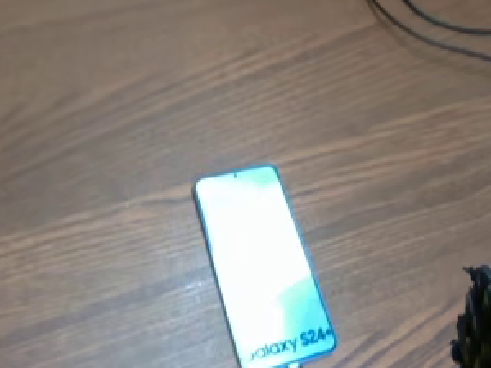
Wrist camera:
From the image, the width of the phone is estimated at 3.0 in.
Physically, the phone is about 6.2 in in length.
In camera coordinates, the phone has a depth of 15.8 in.
